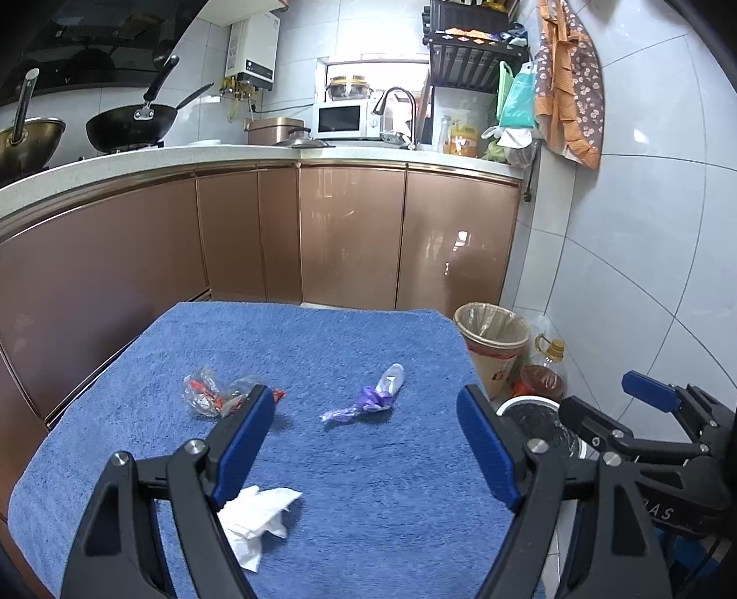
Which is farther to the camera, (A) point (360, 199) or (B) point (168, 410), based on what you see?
(A) point (360, 199)

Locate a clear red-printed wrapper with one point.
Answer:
(216, 394)

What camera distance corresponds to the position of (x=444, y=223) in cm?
108.5

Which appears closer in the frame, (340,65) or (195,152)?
(195,152)

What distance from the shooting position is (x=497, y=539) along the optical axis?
169 millimetres

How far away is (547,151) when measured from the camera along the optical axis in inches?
28.22

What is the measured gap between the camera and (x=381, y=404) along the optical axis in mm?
301

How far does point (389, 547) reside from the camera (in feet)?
0.566

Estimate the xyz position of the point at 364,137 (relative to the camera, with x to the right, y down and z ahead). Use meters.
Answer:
(-0.022, -0.917, 1.443)

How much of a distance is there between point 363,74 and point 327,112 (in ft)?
1.206

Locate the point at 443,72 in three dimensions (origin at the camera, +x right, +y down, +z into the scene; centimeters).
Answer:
(37.3, -114.1, 107.0)

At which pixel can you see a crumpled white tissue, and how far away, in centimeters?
(257, 514), 16.4 centimeters

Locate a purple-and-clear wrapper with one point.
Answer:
(370, 402)

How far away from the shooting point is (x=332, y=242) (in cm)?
121.9

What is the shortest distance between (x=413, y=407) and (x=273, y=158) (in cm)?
92.4

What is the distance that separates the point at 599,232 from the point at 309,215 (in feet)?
3.580

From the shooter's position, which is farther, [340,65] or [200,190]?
[340,65]

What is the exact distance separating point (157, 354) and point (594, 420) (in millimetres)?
536

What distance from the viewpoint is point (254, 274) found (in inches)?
36.60

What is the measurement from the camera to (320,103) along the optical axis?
4.667 ft
